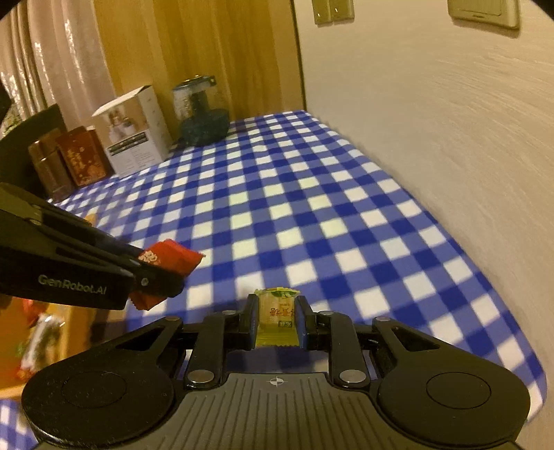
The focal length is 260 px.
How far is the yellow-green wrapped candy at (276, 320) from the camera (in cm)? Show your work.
Actual span ≈ 3.3 cm
Opposite edges: (276, 287), (277, 346)
Span in pixels = sqrt((277 - 276)^2 + (346 - 287)^2) = 59 px
Depth = focal length * actual span / span in pixels = 260 * 3.3 / 59 = 14.5 cm
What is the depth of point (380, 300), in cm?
22.7
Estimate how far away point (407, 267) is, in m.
0.25
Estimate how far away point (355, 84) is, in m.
0.39
